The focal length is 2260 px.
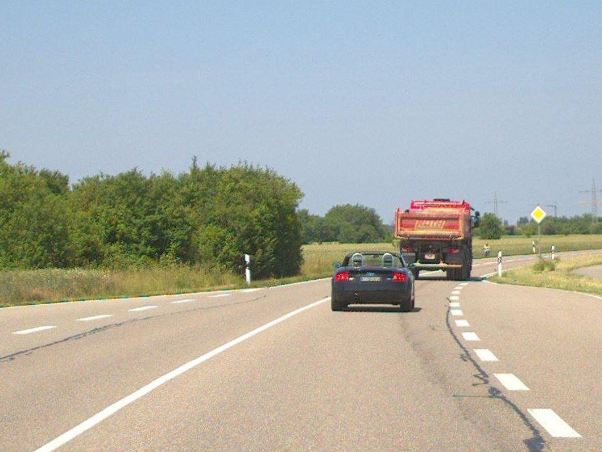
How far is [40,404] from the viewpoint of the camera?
68.9 ft

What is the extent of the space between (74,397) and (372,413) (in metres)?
3.41

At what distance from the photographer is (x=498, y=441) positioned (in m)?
17.6

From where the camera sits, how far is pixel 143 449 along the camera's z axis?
16.4 meters

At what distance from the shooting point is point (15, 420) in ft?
63.1

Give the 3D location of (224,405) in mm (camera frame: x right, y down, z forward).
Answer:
(-711, 1658, 21039)

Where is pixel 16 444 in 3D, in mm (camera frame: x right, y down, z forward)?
(-2133, 1624, 16914)

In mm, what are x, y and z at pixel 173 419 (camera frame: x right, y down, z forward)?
(-1096, 1645, 19383)

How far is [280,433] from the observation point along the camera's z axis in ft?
59.2

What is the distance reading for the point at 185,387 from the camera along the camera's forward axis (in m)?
23.5

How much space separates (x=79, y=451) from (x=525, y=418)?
508 centimetres

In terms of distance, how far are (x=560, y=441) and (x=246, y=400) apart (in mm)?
4502

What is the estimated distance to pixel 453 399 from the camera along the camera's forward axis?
22150 millimetres

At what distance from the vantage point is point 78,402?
69.2 feet

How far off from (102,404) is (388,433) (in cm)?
389

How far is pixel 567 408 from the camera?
21.0 meters
